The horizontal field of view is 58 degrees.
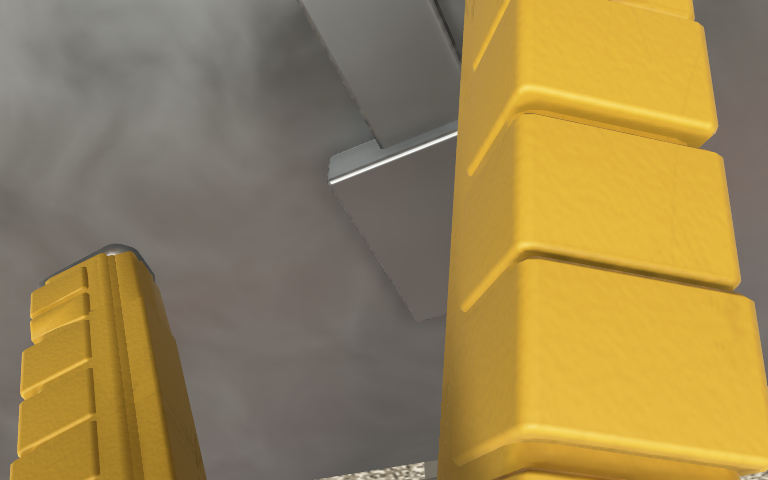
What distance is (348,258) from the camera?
0.889 ft

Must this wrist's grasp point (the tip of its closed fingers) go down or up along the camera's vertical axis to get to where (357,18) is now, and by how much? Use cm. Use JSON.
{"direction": "up", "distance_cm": 5.3}

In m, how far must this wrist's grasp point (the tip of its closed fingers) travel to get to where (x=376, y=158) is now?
0.086

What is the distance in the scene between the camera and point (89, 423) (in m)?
0.107

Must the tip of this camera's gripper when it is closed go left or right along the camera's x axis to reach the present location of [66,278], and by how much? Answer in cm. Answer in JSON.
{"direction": "left", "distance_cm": 7.0}

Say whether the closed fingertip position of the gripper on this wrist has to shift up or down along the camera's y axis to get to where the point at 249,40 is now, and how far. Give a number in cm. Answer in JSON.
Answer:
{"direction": "up", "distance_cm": 5.2}

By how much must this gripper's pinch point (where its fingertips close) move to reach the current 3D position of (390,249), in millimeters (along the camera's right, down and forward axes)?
(-4, 13, 106)

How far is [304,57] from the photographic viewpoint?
0.711 ft

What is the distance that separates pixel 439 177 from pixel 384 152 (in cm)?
2.0

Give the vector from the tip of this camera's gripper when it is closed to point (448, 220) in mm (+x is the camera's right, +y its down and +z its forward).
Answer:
(16, 3, 97)

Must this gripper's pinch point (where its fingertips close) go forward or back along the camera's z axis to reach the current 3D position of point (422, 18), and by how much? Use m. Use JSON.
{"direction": "forward", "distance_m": 0.057}

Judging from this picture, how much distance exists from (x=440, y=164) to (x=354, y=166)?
0.091 ft

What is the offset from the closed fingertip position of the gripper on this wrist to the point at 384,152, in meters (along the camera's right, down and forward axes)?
(-0.006, -0.019, 0.084)

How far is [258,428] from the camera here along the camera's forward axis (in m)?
0.344

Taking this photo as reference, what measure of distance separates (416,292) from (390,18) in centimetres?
10.3

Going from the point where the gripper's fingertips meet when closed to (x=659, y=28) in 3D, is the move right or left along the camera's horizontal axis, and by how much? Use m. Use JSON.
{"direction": "right", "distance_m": 0.017}

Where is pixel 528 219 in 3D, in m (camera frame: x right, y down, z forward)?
(0.010, -0.001, 0.048)

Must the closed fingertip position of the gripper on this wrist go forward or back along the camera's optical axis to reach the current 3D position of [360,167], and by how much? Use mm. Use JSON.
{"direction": "forward", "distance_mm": 85}

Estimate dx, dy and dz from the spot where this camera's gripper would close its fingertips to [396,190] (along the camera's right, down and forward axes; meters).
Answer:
(-0.002, -0.007, 0.089)

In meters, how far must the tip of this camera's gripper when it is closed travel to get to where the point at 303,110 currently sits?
0.100
